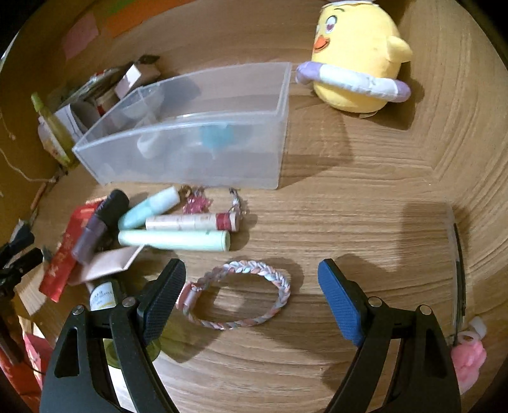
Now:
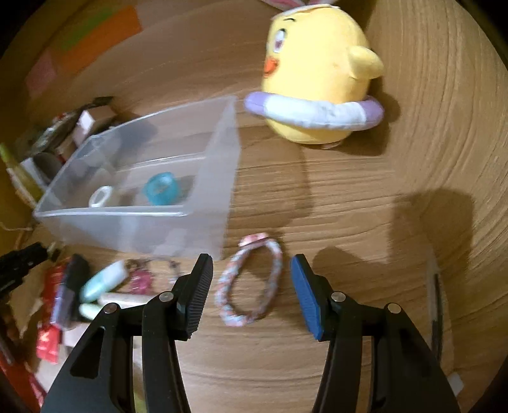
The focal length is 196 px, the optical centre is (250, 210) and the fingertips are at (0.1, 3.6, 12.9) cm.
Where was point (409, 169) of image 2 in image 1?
[430, 139]
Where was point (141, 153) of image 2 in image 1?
[190, 105]
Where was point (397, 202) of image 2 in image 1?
[419, 165]
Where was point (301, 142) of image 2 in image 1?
[342, 108]
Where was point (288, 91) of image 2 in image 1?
[337, 64]
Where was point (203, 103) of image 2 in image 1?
[257, 65]
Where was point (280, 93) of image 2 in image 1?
[330, 64]
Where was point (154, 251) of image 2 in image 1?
[209, 181]
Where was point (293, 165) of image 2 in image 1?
[335, 125]
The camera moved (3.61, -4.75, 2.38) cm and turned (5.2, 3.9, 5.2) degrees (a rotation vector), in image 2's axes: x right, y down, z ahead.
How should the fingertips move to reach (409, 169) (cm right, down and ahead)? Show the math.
In image 1: (430, 139)
Lens distortion: too large to triangulate
Estimated depth: about 15.0 cm
Right of the camera: about 16.4 cm
Down from the camera: about -4.2 cm
Offset = (right, down, depth) - fingertips = (16.4, -4.2, 15.0) - (0.1, 3.6, 12.9) = (16.3, -7.8, 2.1) cm
Between the fingers? no
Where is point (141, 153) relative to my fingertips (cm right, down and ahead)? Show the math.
In image 1: (190, 105)
Lens distortion: too large to triangulate
Estimated depth: about 25.4 cm
Right of the camera: about -16.5 cm
Down from the camera: about -8.7 cm
Offset = (right, down, depth) - fingertips = (-16.5, -8.7, 25.4) - (0.1, 3.6, 12.9) = (-16.6, -12.3, 12.5) cm
Between the fingers? no
